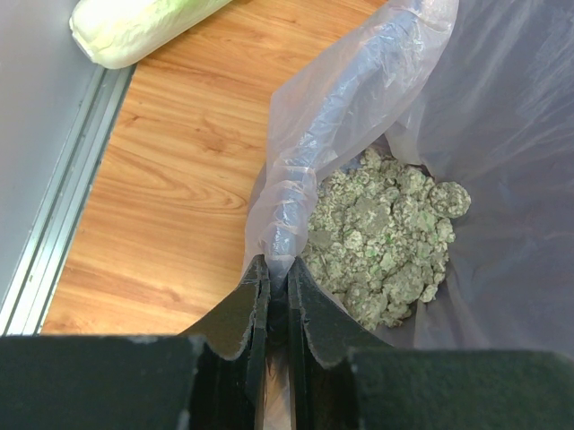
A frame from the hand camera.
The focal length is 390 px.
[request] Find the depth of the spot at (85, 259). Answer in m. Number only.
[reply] 0.39
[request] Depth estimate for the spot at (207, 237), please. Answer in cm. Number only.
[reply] 41
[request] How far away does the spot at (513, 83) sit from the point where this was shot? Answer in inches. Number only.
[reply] 11
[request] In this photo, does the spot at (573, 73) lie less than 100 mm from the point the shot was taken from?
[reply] No.
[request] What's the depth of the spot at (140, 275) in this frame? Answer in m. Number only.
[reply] 0.40
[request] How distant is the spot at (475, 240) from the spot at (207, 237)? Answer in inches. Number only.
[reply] 10
